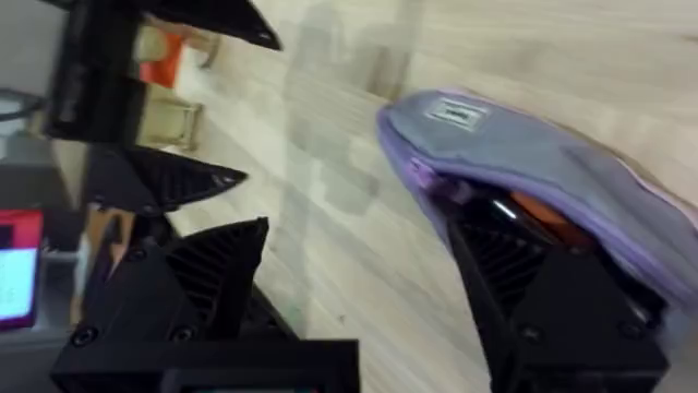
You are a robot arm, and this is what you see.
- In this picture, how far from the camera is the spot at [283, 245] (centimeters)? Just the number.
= 50.0
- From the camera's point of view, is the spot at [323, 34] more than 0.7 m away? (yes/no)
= no
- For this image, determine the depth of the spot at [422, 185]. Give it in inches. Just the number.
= 9.0
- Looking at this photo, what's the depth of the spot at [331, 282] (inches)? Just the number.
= 17.0
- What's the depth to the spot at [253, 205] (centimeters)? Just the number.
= 55.6
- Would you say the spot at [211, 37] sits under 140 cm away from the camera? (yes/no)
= yes
